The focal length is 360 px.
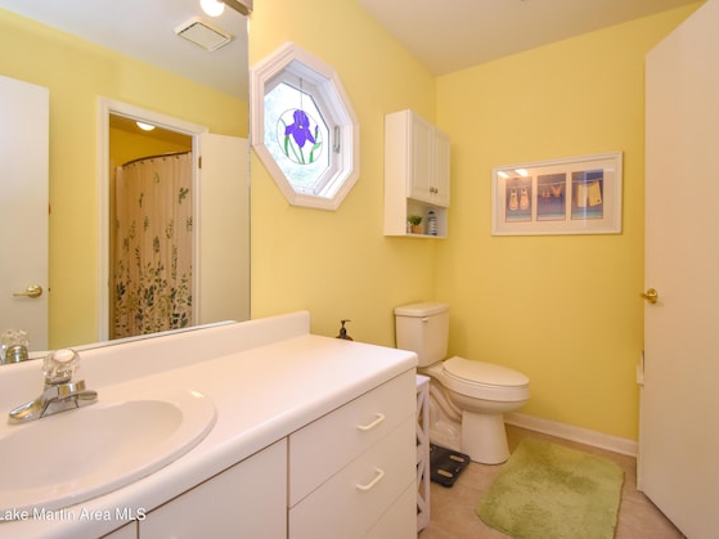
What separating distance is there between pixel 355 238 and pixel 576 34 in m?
1.86

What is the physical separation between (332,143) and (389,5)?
819 mm

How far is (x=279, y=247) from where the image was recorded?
4.91 ft

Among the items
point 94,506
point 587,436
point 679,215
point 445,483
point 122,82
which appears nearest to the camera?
point 94,506

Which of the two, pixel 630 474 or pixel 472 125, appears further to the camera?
pixel 472 125

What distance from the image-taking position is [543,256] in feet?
7.70

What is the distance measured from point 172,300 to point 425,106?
2.15 meters

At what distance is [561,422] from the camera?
2311 millimetres

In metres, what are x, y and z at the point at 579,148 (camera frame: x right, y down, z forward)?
(1.35, -0.74, 2.22)

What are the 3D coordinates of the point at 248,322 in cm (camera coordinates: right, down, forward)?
(-40, 19, 130)

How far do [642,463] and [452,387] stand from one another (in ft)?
3.03

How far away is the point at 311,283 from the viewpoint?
1652 mm

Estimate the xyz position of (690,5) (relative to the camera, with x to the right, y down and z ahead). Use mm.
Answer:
(1744, -1393, 1917)

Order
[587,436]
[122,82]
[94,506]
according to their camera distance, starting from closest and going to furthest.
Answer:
[94,506] → [122,82] → [587,436]

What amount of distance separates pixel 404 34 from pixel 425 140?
0.65 meters

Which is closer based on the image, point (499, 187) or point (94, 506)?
point (94, 506)

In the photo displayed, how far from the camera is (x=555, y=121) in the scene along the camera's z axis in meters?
2.29

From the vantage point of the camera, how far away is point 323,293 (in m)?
1.72

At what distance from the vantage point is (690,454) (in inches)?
57.4

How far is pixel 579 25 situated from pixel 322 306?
2.19 metres

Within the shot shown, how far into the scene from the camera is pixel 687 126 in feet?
4.79

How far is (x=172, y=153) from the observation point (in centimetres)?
117

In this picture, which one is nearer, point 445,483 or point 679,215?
point 679,215
